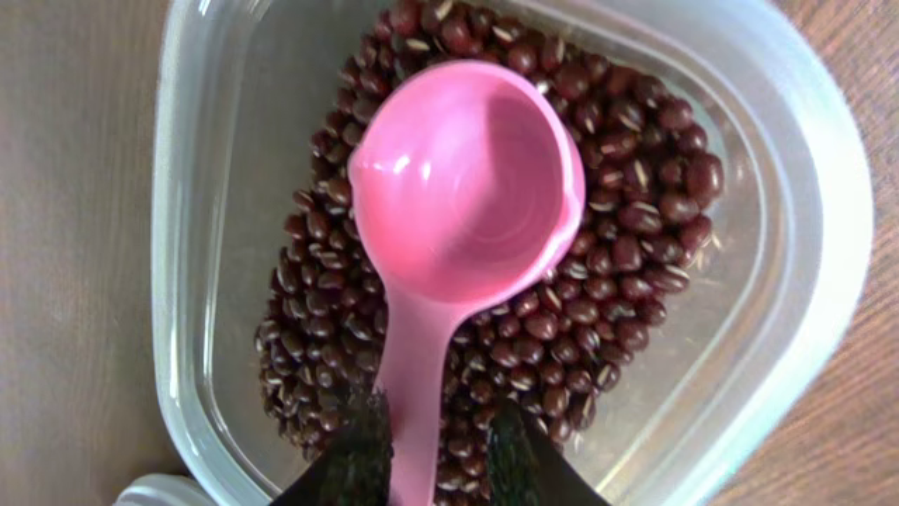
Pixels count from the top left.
From the hand camera's perspective, the pink scoop is offset from the gripper centerline by 45 mm up.
The estimated depth of the pink scoop from the camera is 102 mm.
